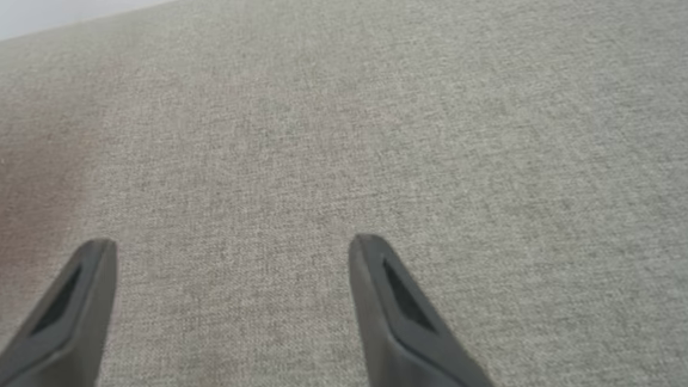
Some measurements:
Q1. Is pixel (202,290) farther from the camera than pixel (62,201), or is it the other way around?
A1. pixel (62,201)

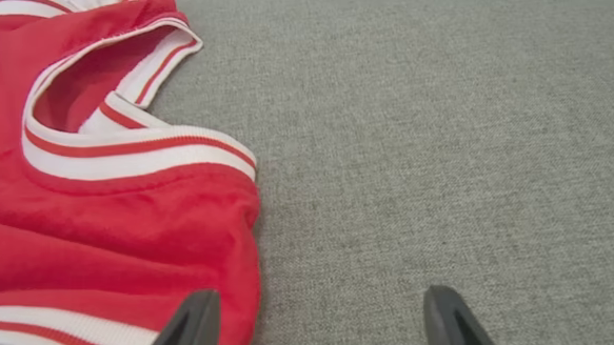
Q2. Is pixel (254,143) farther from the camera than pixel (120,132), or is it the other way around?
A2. pixel (254,143)

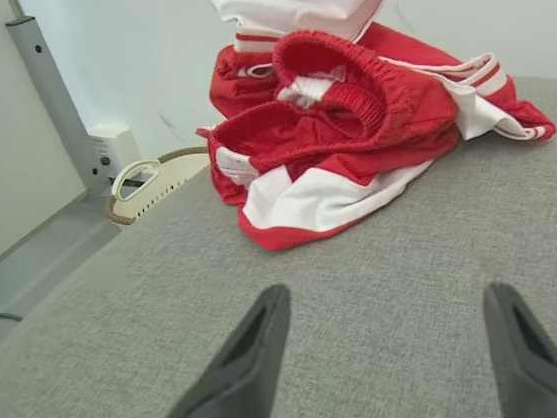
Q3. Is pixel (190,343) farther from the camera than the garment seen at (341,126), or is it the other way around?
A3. the garment seen at (341,126)

